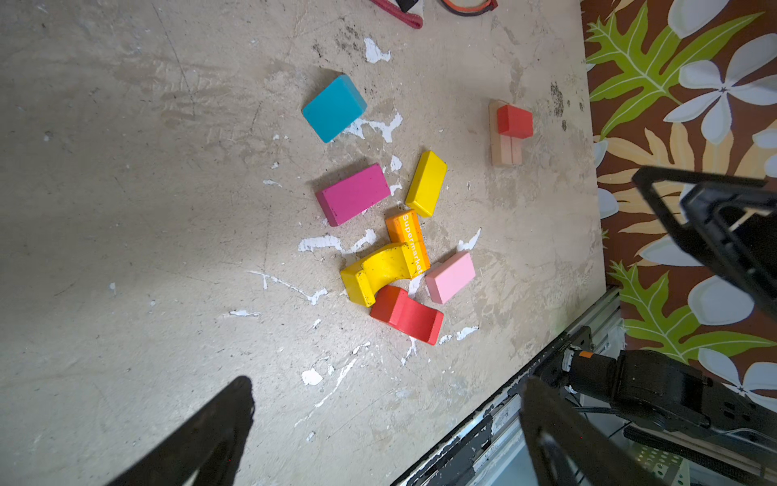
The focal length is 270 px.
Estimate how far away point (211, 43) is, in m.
0.182
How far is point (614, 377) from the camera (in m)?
0.394
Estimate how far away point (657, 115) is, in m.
0.542
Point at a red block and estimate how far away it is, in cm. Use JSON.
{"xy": [408, 316], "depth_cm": 25.6}
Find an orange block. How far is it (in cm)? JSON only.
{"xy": [403, 225], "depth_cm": 25.8}
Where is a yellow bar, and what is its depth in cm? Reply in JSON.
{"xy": [430, 173], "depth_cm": 27.9}
